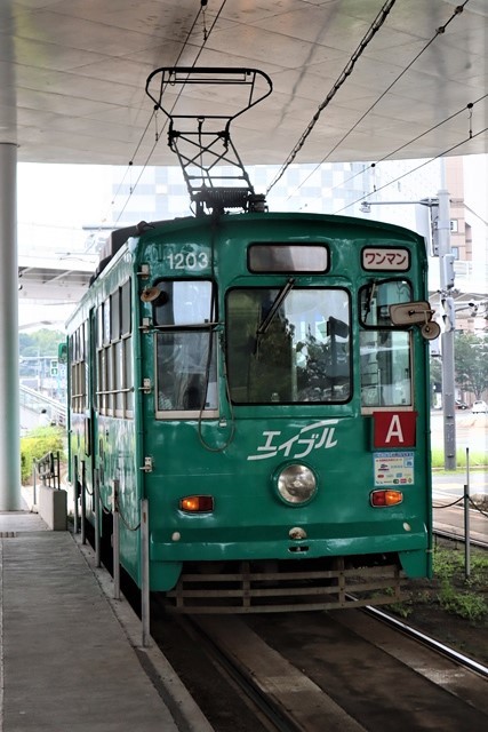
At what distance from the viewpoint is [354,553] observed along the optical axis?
7.81 metres

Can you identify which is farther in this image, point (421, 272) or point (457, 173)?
point (457, 173)

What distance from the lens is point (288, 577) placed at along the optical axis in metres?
7.82

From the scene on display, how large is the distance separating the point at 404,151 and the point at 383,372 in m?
18.2

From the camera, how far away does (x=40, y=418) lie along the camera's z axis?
175ft

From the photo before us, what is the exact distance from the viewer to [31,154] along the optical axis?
78.6 feet

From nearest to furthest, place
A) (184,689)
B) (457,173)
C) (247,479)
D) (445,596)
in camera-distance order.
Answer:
1. (184,689)
2. (247,479)
3. (445,596)
4. (457,173)

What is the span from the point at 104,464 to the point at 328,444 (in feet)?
10.7

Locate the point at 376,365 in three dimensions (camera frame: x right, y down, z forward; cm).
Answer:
(96, 0, 799)

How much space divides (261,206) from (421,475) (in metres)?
2.65

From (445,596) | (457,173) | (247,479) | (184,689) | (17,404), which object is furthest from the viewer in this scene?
(457,173)

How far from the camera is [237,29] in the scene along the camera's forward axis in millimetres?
15938

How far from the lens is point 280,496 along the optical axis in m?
7.75

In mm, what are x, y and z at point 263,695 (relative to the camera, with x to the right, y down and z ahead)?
(120, 2030, 6801)

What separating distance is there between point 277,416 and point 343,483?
68 centimetres

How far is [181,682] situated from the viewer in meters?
6.73

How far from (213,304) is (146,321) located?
0.48 metres

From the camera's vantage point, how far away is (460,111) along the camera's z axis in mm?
21344

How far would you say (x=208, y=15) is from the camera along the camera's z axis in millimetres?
15133

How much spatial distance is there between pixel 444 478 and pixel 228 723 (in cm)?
2014

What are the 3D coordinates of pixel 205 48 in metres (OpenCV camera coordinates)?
(-0.59, -4.85, 16.91)

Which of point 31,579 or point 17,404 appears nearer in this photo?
point 31,579
